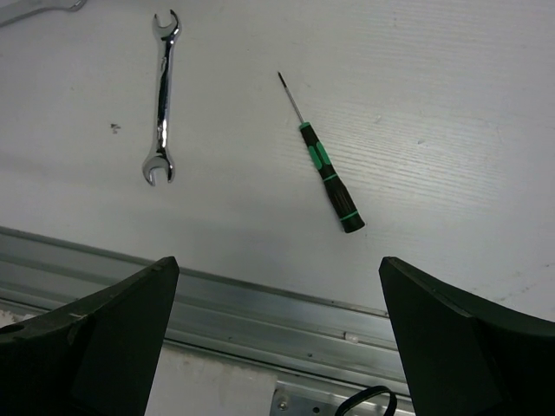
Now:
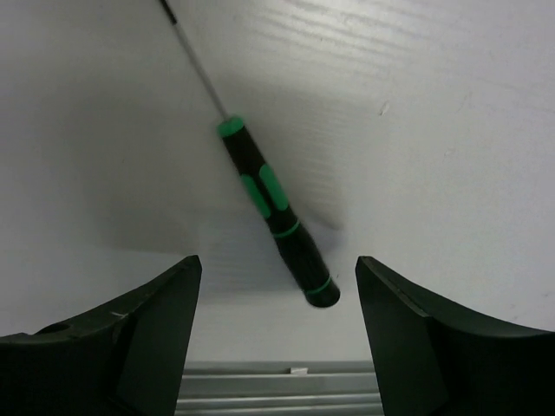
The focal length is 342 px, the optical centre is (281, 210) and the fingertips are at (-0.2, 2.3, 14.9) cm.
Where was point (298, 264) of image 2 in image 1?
[336, 197]
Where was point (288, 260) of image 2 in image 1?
[331, 196]
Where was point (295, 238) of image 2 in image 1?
[334, 180]
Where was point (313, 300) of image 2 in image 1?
[346, 224]
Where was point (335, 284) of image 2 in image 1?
[360, 217]
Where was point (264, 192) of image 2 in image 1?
[319, 154]
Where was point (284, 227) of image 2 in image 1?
[328, 174]
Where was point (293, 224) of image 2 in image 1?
[333, 173]
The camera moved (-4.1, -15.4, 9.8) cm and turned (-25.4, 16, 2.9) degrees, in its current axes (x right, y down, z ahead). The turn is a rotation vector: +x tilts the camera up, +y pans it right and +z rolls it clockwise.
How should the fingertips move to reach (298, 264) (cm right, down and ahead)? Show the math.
Same point in image 1: (336, 197)
Lens distortion: small
Corrected for the turn = (336, 197) rotated by (25.4, -16, -2.9) degrees = (234, 30)
Parallax in y = 30 - 264 = -234 px
Pixels from centre = 30 - 210 = -180 px
Depth = (focal length × move down - pixels from centre × move ahead) / parallax = (342 × (-15.4) - (-180) × 9.8) / (-234) = (-5266.8 - (-1764)) / (-234) = -3502.8 / (-234) = 15.0 cm
Right of the camera = (x - centre x) × depth / focal length = (298 - 281) × 15.0 / 342 = 0.7 cm
Down from the camera = (y - centre y) × depth / focal length = (264 - 210) × 15.0 / 342 = 2.4 cm
Offset = (right, down, depth) - fingertips = (0.7, 2.4, 15.0) - (-0.2, 2.3, 14.9) = (0.9, 0.1, 0.1) cm
Between the fingers? yes
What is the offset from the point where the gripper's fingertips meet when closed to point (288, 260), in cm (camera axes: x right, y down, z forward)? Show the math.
Same point in image 1: (331, 196)
Lens distortion: small
Corrected for the turn = (331, 196) rotated by (25.4, -16, -2.9) degrees = (228, 29)
Parallax in y = 29 - 260 = -231 px
Pixels from centre = 29 - 210 = -181 px
Depth = (focal length × move down - pixels from centre × move ahead) / parallax = (342 × (-15.4) - (-181) × 9.8) / (-231) = (-5266.8 - (-1773.8)) / (-231) = -3493 / (-231) = 15.1 cm
Right of the camera = (x - centre x) × depth / focal length = (288 - 281) × 15.1 / 342 = 0.3 cm
Down from the camera = (y - centre y) × depth / focal length = (260 - 210) × 15.1 / 342 = 2.2 cm
Offset = (right, down, depth) - fingertips = (0.3, 2.2, 15.1) - (-0.2, 2.3, 14.9) = (0.5, -0.1, 0.2) cm
Between the fingers? yes
